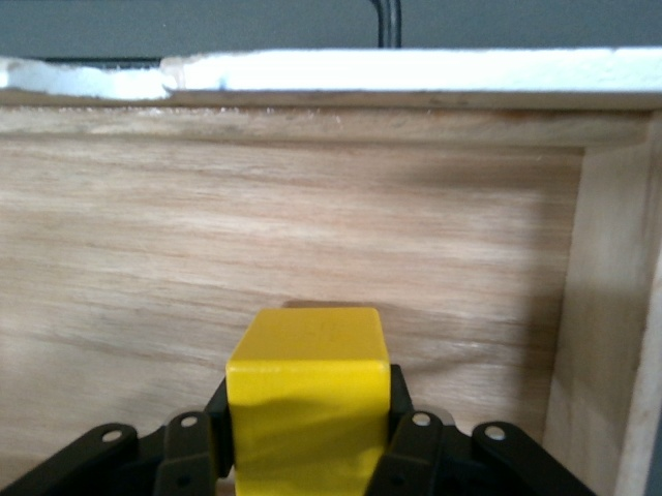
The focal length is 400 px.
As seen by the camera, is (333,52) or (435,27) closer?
(333,52)

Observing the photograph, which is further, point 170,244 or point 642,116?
point 170,244

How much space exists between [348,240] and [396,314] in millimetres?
40

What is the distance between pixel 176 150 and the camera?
0.557 ft

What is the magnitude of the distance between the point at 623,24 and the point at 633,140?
6.30 inches

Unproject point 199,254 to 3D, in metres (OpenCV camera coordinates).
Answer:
(-0.060, 0.002, 0.180)

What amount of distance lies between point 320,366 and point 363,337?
2.2 centimetres

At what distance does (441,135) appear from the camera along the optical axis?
0.131 metres

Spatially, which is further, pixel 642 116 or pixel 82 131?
pixel 82 131

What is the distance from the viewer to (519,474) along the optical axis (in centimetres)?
9.1

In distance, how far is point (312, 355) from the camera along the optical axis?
0.393ft

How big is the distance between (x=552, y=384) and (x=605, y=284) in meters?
0.061

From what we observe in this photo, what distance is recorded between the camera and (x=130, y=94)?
112mm

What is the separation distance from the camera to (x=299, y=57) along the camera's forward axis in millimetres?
92

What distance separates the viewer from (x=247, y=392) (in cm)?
11.7

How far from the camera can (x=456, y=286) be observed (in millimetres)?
171

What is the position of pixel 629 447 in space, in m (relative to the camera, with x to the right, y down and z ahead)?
(0.092, 0.062, 0.123)

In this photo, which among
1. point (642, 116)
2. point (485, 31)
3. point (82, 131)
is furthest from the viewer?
point (485, 31)

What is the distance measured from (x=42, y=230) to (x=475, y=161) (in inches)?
7.70

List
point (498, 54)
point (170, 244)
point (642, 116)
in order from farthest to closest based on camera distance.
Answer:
point (170, 244), point (642, 116), point (498, 54)

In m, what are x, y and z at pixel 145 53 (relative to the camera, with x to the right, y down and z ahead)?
(-0.123, -0.128, 0.259)

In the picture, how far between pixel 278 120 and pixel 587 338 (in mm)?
137

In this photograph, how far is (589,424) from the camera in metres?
0.145
